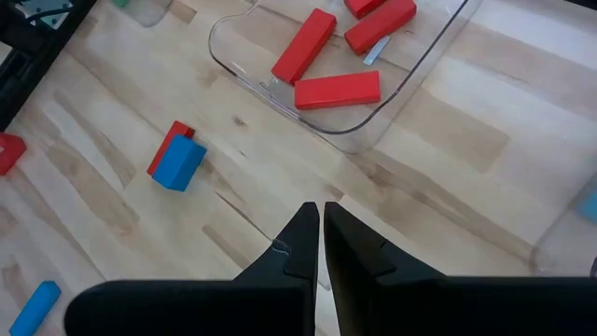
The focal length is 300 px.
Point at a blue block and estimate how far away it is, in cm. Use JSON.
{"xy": [40, 303], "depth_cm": 38.2}
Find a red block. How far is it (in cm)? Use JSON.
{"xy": [313, 34], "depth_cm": 33.9}
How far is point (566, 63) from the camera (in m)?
0.27
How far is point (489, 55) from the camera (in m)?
0.30
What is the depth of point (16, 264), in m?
0.43
